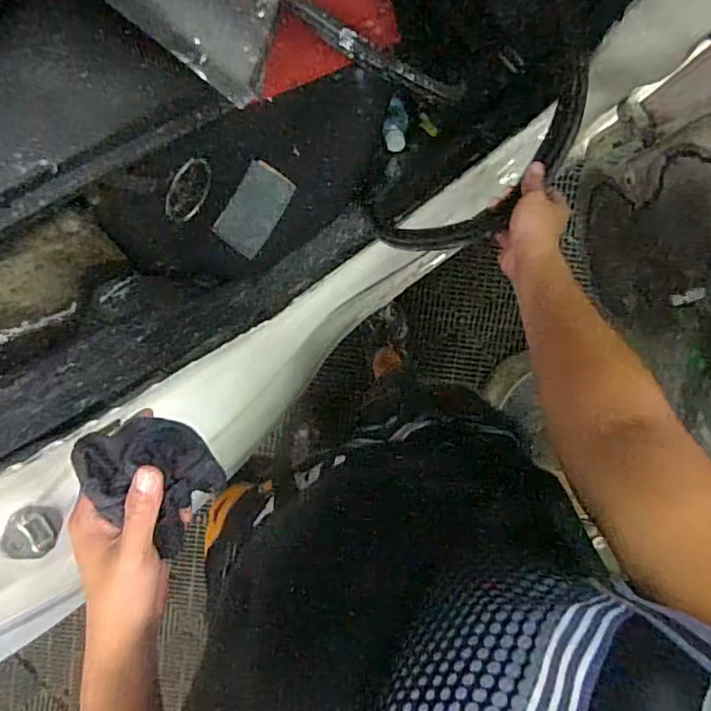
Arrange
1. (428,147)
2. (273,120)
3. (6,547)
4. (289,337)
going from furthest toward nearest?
(428,147) → (289,337) → (273,120) → (6,547)

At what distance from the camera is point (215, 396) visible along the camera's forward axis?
72.7cm

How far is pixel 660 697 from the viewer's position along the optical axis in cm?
18.9

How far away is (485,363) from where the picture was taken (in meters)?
1.37

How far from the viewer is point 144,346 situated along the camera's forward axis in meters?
0.66

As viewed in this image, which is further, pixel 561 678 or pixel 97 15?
pixel 97 15

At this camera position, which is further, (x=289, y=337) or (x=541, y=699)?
(x=289, y=337)

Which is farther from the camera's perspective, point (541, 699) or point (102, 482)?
point (102, 482)

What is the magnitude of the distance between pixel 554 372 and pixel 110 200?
638 millimetres

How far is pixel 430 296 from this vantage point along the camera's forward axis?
137.9 cm

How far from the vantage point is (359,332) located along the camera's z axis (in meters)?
1.28

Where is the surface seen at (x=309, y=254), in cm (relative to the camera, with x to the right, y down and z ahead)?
(-7.1, -15.7, 90.0)

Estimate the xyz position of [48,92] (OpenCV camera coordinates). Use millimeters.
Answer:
(-291, -249, 548)

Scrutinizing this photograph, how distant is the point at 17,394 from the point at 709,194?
2.273 feet

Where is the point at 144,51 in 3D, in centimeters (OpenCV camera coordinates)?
(-22.1, -31.9, 60.6)

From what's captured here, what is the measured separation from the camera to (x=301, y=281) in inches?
35.91

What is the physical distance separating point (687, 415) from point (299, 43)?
2.202 ft

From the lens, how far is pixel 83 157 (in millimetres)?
585

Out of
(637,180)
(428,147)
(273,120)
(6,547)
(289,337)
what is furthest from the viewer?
(428,147)

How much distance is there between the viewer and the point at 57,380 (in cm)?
57.4

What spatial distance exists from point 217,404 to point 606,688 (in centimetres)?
59.2

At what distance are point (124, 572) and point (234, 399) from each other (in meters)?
0.38

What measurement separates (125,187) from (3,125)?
27.0 cm
